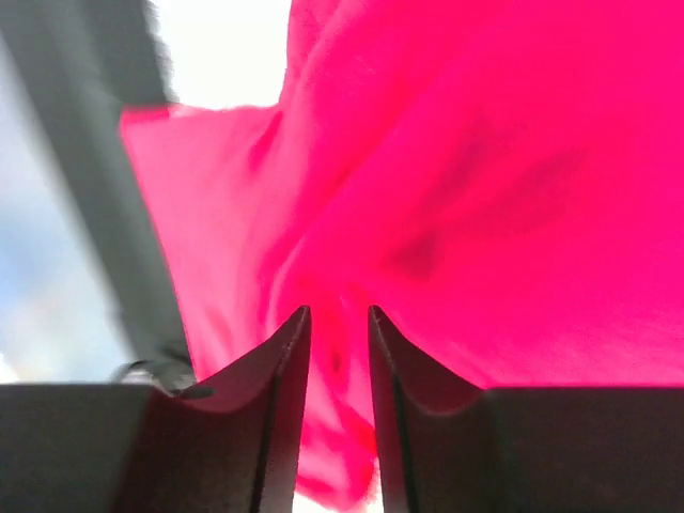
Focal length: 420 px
Q: Q: distance between the spot at (336, 166) and the spot at (655, 265)?
1: 101 mm
2: 28 mm
3: 15 mm
4: 53 mm
A: 1
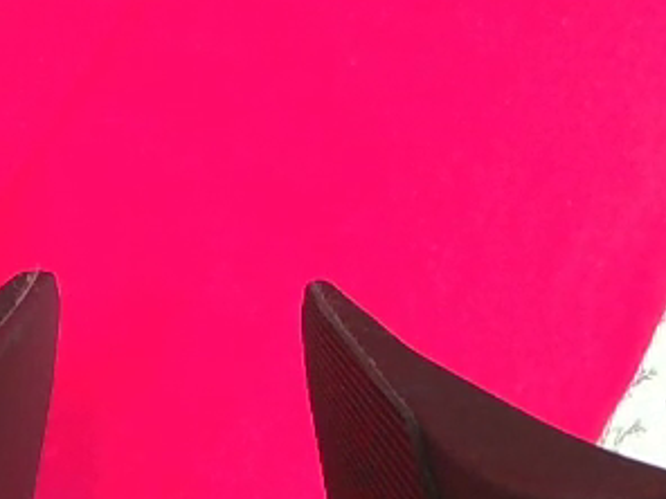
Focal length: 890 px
Q: Q: distance between the spot at (500, 115) and the spot at (608, 380)?
1: 105 mm
2: 162 mm
3: 68 mm
A: 1
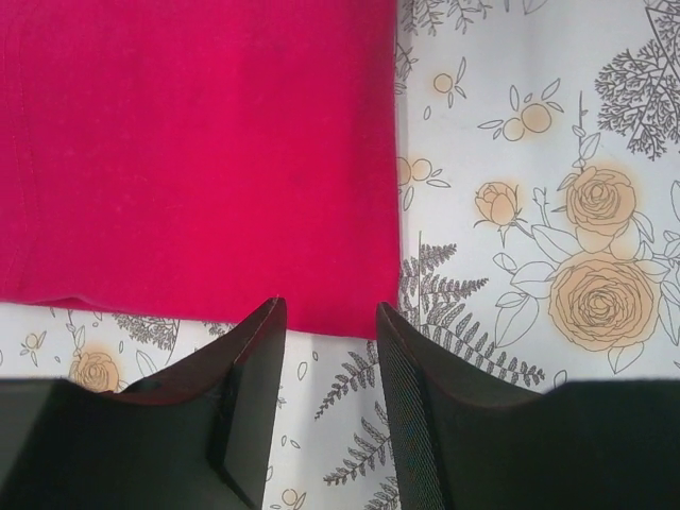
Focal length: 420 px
Q: Q: distance between the spot at (361, 116) and the spot at (380, 181)?
1: 30 mm
2: 63 mm
A: 1
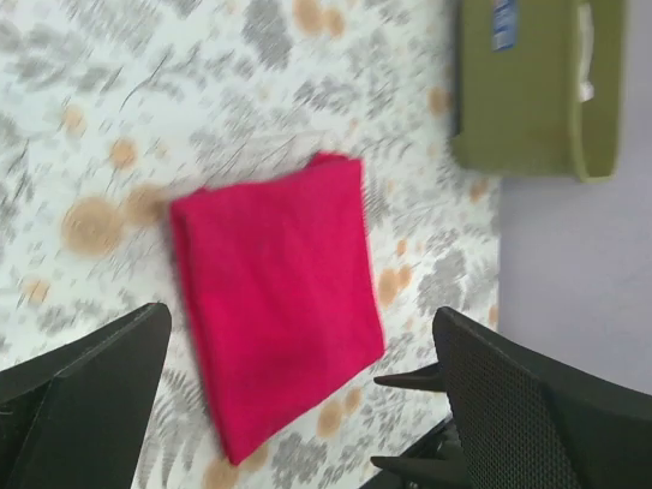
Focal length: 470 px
Q: Q: distance between the spot at (144, 35) and the spot at (466, 481)?
1: 365 mm
2: 615 mm
3: 1743 mm
4: 1035 mm
A: 1
